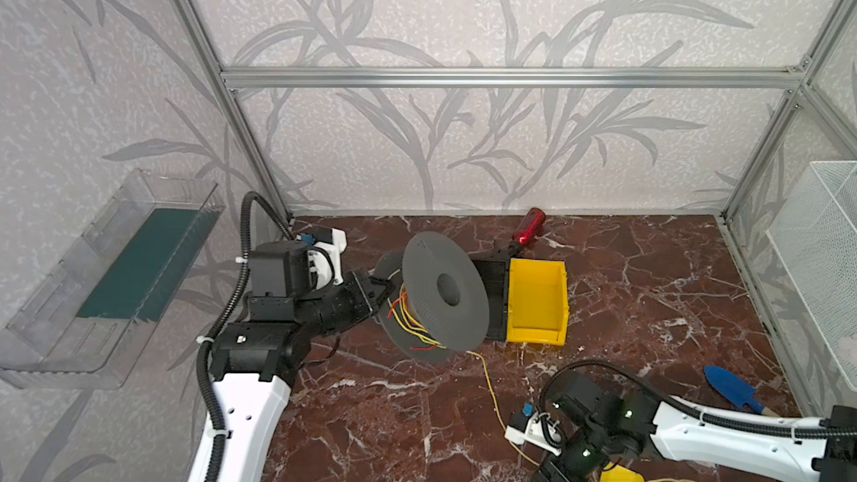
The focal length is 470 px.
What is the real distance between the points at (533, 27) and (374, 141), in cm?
44.5
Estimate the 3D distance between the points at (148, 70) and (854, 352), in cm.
125.0
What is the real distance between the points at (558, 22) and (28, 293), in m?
0.926
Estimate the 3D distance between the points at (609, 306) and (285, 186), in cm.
86.0
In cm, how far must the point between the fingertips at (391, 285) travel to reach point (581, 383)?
31.8
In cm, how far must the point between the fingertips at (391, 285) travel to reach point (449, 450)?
34.5
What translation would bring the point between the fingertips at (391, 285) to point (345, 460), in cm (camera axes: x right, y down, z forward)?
-10.7, 32.4, 11.9
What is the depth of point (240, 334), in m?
0.488
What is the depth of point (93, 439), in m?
0.686
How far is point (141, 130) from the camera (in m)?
0.778
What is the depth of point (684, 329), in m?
1.019
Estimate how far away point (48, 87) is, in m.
0.610
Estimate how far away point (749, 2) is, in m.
0.883
